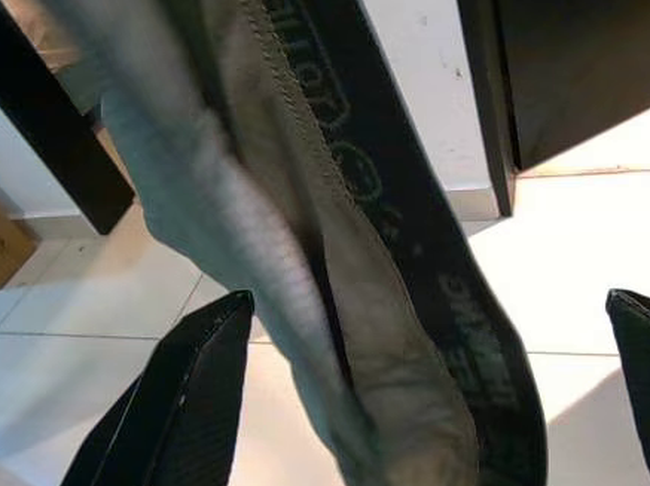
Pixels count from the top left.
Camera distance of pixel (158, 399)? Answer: 8.4cm
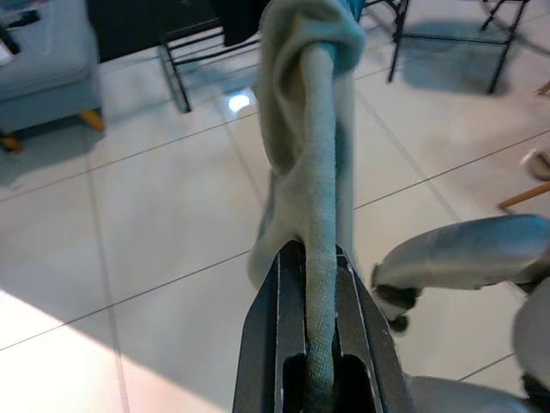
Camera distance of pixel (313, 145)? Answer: 8.2cm
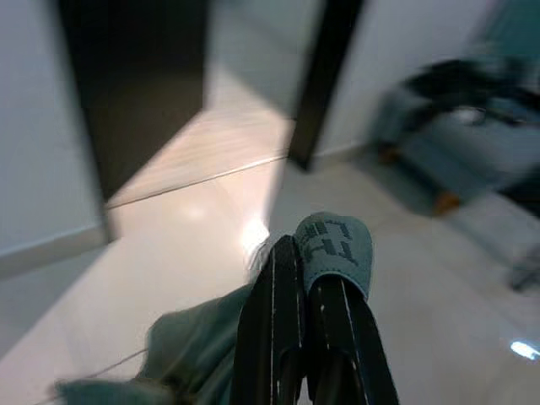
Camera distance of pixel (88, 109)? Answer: 79.3cm
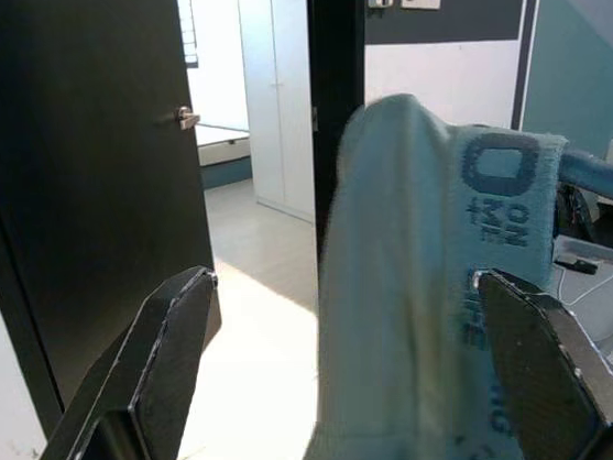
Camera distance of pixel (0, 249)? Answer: 76.6cm
